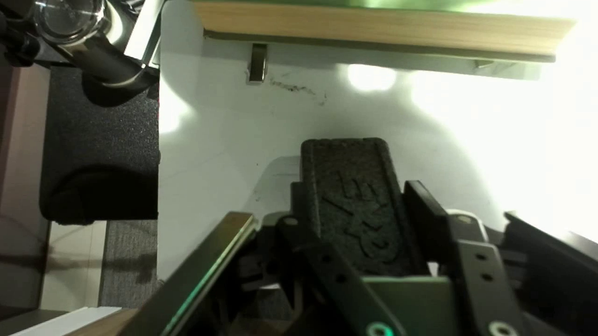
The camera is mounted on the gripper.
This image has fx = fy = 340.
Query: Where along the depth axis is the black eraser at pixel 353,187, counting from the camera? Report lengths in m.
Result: I'd say 0.165m.
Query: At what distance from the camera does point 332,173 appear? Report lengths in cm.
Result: I'd say 17.1cm.
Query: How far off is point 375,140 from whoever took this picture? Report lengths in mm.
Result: Maybe 185mm.
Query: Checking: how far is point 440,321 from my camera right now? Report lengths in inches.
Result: The depth is 3.2in.
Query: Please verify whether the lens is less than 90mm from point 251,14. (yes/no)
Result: no
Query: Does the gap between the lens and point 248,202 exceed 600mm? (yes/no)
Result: no
